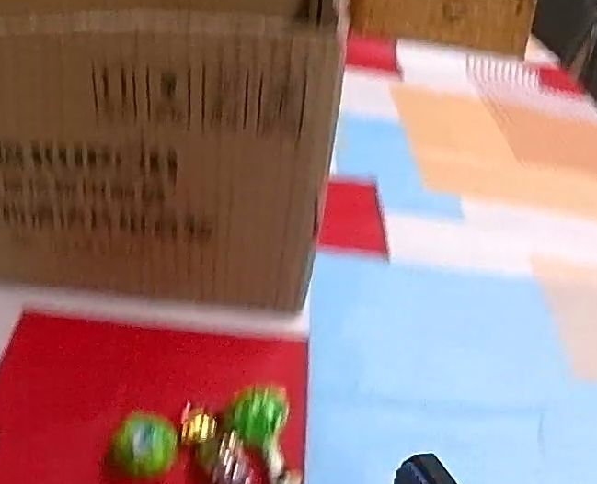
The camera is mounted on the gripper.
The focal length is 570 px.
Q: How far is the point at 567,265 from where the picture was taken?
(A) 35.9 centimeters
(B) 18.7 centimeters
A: (A)
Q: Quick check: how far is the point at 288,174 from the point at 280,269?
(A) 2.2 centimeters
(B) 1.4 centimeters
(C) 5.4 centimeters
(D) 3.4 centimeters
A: (C)
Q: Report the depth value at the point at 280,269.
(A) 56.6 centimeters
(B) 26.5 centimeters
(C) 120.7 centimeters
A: (B)
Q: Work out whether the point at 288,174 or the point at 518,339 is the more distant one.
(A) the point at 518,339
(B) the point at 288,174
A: (A)
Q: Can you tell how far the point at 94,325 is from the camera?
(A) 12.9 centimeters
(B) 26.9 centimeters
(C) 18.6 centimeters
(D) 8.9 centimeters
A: (B)
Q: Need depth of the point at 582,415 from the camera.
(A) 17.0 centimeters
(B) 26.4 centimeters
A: (B)
